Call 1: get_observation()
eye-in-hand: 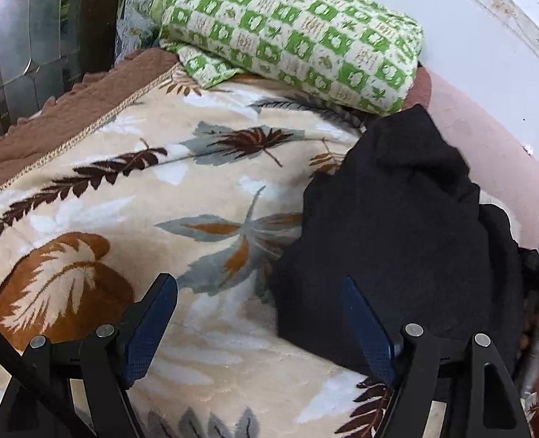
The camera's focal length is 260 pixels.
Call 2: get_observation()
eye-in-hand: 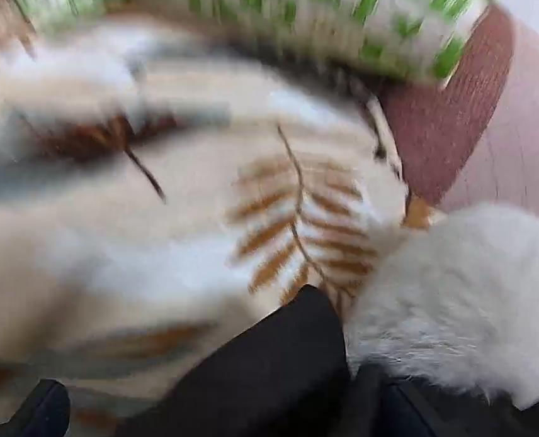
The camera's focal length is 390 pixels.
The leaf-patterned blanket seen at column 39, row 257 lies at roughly 17.2 cm from the camera.
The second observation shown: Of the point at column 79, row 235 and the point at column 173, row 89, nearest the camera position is the point at column 79, row 235.
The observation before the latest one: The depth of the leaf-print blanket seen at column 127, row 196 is 23.9 cm.
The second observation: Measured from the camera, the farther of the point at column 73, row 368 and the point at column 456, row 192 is the point at column 456, row 192.
